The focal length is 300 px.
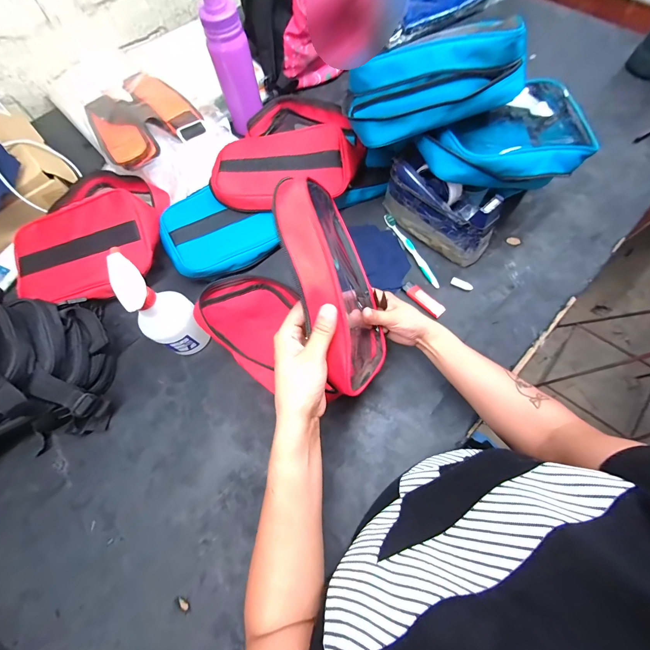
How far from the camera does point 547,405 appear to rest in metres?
0.350

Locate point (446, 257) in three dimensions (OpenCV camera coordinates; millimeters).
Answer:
(224, -125, 551)

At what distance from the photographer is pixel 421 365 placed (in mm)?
481

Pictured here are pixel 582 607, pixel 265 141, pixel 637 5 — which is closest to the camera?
pixel 582 607

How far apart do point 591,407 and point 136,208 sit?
1.649 m

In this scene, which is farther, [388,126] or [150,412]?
[150,412]

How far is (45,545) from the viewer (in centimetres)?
41.7

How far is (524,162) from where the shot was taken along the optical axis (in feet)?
1.410

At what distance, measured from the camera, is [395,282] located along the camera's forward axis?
0.539 metres

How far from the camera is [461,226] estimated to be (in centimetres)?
48.1

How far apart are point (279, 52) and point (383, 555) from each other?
90.8 centimetres

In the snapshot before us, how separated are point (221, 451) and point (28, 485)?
29.8cm

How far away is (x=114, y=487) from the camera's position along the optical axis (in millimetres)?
442

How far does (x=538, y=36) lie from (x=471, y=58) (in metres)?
0.722

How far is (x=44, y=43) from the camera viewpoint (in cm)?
72.5

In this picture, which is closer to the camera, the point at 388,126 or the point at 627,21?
the point at 388,126

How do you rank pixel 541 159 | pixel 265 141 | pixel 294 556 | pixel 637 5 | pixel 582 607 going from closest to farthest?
pixel 582 607 → pixel 294 556 → pixel 541 159 → pixel 265 141 → pixel 637 5

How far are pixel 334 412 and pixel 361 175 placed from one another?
1.654ft

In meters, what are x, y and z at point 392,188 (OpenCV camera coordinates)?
(0.123, -0.249, 0.544)

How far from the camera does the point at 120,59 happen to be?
30.08 inches

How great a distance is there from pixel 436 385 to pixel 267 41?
79.6 cm

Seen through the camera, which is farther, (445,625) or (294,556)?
(294,556)

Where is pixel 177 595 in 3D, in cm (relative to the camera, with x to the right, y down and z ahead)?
(-19.0, 35.0, 38.9)
